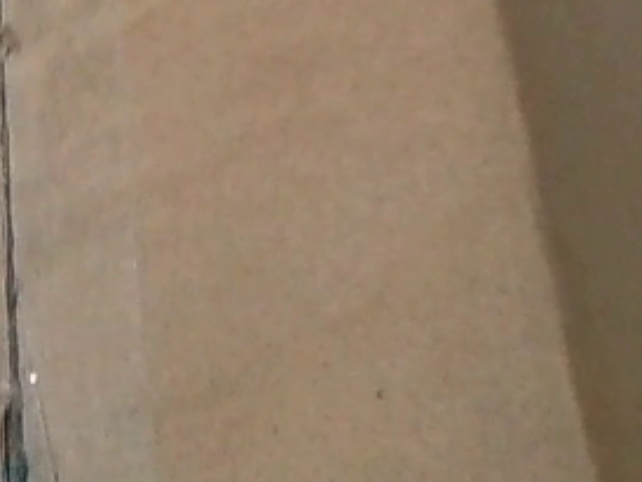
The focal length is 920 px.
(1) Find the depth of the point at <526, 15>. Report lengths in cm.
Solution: Approximately 7.9 centimeters.
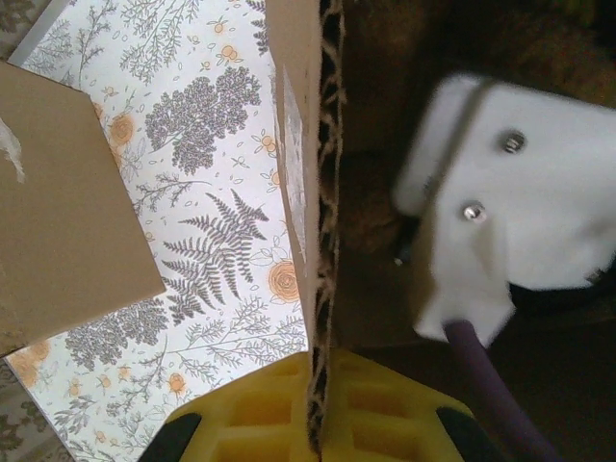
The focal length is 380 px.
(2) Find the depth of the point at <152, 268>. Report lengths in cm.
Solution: Approximately 39.4 centimeters.
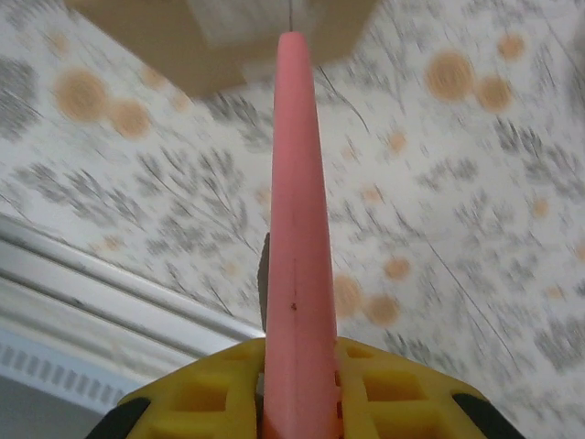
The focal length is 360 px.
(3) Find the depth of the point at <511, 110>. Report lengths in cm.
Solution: Approximately 29.2 centimeters.
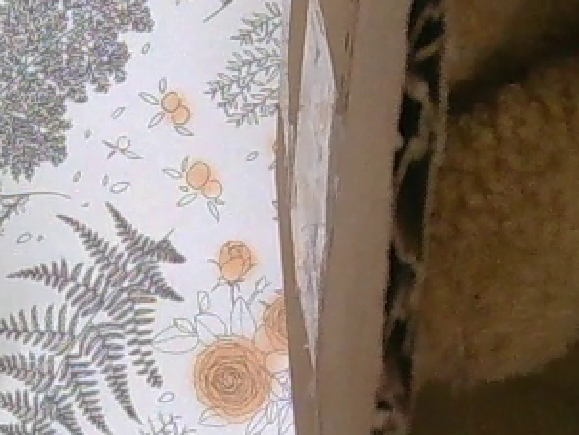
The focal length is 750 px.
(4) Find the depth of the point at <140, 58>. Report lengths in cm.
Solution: Approximately 37.4 centimeters.
